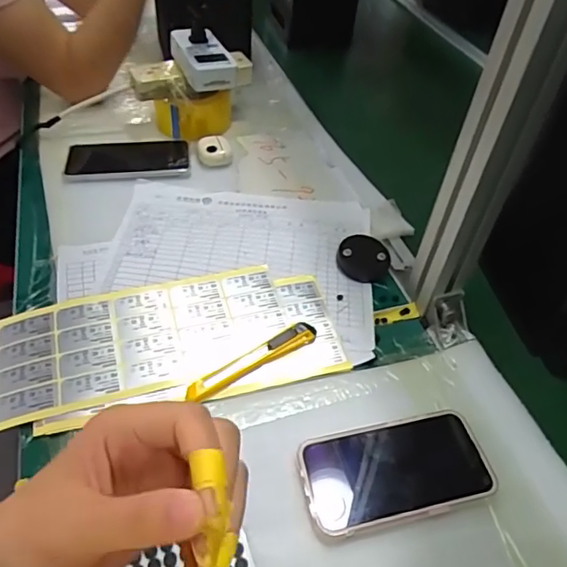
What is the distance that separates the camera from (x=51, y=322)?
1.703 ft

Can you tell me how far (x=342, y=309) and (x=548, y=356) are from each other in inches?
8.23

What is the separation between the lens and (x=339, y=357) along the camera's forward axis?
523 millimetres

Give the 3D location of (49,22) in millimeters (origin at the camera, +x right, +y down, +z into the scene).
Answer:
(-316, -351, 688)

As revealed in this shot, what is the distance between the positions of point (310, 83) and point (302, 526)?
90.3cm

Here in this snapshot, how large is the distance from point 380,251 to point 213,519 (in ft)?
1.46

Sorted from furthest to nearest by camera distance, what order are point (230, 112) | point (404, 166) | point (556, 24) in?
point (404, 166) → point (230, 112) → point (556, 24)

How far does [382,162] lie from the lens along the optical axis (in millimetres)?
1136

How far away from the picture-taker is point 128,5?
906mm

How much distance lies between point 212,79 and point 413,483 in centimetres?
52.8

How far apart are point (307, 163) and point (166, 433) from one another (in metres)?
0.55

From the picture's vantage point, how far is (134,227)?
0.61 meters

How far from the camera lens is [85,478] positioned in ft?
0.72

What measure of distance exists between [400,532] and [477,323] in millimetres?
259

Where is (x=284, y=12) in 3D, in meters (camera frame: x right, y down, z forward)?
(0.002, -0.515, 0.975)

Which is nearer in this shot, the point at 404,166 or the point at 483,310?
the point at 483,310

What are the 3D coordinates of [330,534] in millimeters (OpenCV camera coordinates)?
(35, 186, 407)

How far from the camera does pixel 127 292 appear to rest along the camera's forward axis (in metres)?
0.54

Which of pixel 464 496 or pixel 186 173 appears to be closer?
pixel 464 496

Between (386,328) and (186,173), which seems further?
(186,173)

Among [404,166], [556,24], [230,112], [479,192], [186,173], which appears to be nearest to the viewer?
[556,24]

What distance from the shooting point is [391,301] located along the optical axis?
0.58 metres

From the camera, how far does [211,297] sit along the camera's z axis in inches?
21.73
